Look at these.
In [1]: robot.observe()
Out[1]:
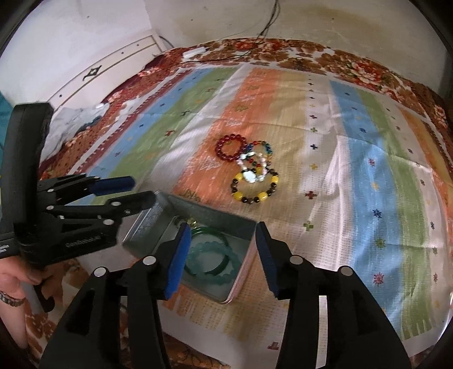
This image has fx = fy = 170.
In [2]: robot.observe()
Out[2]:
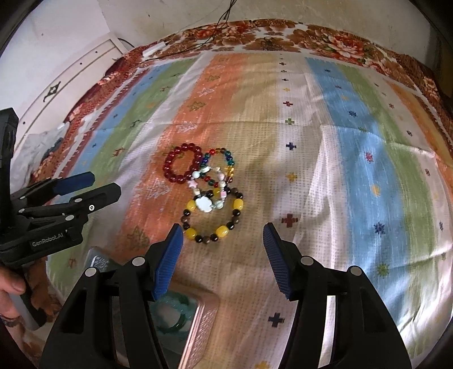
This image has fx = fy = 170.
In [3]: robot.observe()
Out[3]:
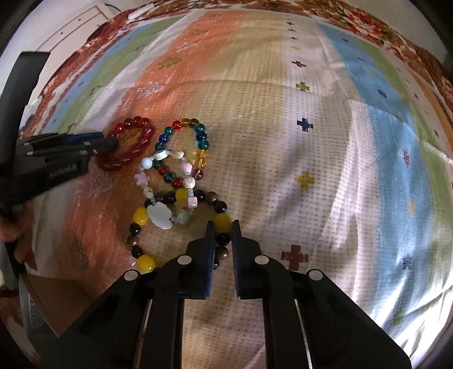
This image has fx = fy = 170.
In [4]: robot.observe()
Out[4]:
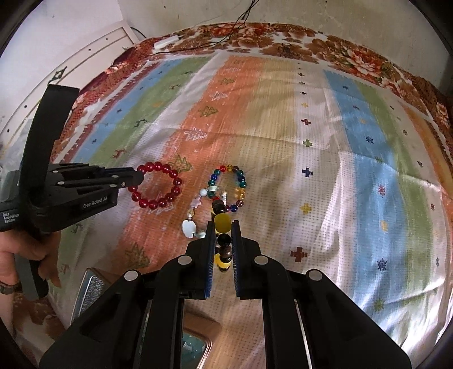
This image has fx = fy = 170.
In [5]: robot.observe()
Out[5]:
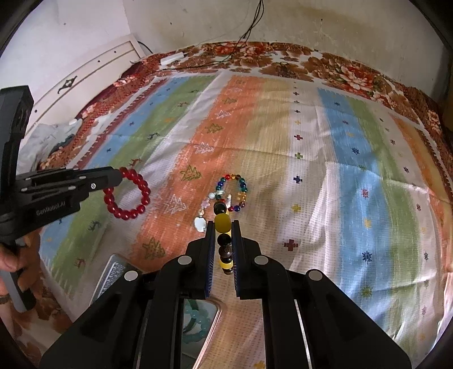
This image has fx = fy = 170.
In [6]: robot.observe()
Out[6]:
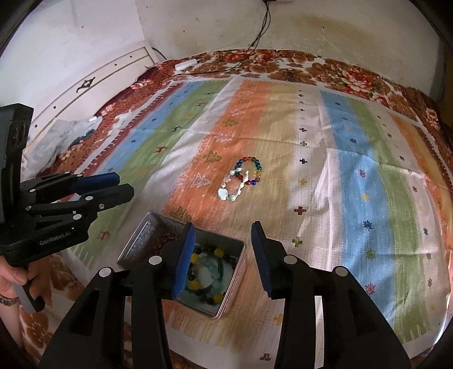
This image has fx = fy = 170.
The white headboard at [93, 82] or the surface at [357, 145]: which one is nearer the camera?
The surface at [357, 145].
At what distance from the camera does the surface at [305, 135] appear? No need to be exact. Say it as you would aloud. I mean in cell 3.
Fourteen centimetres.
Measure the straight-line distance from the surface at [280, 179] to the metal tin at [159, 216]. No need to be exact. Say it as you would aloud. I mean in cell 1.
Twenty centimetres.
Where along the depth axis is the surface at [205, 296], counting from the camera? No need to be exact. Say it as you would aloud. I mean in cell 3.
Six centimetres.
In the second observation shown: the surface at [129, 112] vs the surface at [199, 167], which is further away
The surface at [129, 112].
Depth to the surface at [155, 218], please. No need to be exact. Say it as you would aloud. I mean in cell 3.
Twelve centimetres.
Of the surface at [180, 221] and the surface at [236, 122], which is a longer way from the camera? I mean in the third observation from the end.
The surface at [236, 122].
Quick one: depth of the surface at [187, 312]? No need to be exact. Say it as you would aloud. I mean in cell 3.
Ten centimetres.
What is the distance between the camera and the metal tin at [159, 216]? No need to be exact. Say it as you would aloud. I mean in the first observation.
Twenty-three centimetres.
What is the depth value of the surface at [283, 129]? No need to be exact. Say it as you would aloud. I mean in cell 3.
Fourteen centimetres.
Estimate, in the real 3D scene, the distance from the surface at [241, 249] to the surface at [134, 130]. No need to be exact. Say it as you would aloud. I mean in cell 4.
Thirty-four centimetres.
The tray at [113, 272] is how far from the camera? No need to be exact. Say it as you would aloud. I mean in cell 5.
Sixteen centimetres.
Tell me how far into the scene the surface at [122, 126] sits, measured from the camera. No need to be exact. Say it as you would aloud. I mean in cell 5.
Forty-five centimetres.
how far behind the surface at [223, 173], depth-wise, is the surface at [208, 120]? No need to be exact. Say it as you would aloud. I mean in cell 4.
Six centimetres.
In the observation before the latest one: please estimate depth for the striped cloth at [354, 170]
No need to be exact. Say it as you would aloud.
Twenty-seven centimetres.
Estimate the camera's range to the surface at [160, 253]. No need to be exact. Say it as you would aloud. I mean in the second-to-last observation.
Twenty-three centimetres.
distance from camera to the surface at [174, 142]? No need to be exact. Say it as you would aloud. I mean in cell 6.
Forty-two centimetres.
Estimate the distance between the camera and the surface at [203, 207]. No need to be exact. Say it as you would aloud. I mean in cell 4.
Twenty-two centimetres.
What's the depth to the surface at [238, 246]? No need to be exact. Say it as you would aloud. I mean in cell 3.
Nine centimetres.
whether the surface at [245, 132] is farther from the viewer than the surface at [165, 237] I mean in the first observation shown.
Yep.
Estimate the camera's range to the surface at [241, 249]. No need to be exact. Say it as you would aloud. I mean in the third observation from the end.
Eight centimetres.
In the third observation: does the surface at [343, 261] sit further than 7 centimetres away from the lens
Yep.
